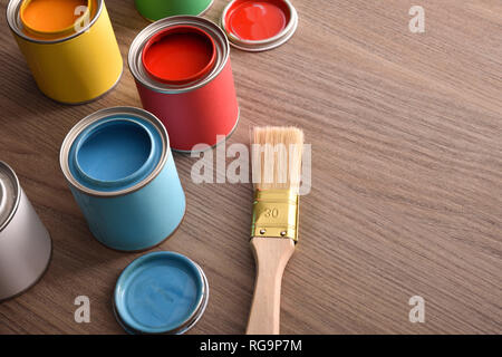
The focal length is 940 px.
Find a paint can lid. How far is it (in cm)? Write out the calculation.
Pixel: (161, 295)
Opposite edges: (114, 308), (206, 281)
Size in the image = √((206 - 114)² + (308 - 281)²) = 96 px
Physical size ≈ 6.0 cm
Distance = focal length · physical size / size in the image = 940 · 6.0 / 96 = 58.8 cm
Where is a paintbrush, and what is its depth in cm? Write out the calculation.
Pixel: (273, 220)
Opposite edges: (264, 334), (280, 128)
Size in the image = √((280 - 264)² + (334 - 128)²) = 207 px
Physical size ≈ 13.2 cm
Distance = focal length · physical size / size in the image = 940 · 13.2 / 207 = 59.9 cm
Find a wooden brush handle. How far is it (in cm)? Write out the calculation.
Pixel: (268, 283)
Opposite edges: (261, 334), (273, 238)
Size in the image = √((273 - 261)² + (334 - 238)²) = 97 px
Physical size ≈ 5.9 cm
Distance = focal length · physical size / size in the image = 940 · 5.9 / 97 = 57.2 cm
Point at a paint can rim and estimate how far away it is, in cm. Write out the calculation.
Pixel: (110, 115)
Opposite edges: (59, 162), (167, 135)
Size in the image = √((167 - 59)² + (162 - 135)²) = 111 px
Physical size ≈ 7.1 cm
Distance = focal length · physical size / size in the image = 940 · 7.1 / 111 = 60.1 cm
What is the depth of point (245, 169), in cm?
64.2
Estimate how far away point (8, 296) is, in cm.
59.4
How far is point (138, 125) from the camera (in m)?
0.596
